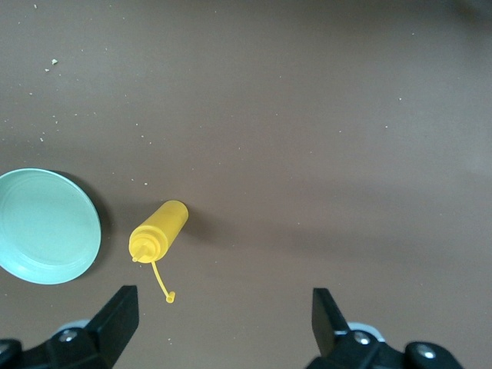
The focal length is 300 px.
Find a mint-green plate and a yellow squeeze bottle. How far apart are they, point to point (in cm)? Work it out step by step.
Mint-green plate: at (50, 226), depth ~ 50.0 cm
Yellow squeeze bottle: at (151, 240), depth ~ 35.2 cm
Gap in the image plane ~ 22.1 cm
Depth gap = 50.0 - 35.2 = 14.8 cm
Total distance = sqrt(gap in the image plane**2 + depth gap**2) = sqrt(22.1**2 + 14.8**2) = 26.6 cm
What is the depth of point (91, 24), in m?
0.439
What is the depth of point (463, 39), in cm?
43.6
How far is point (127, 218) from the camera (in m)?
0.500
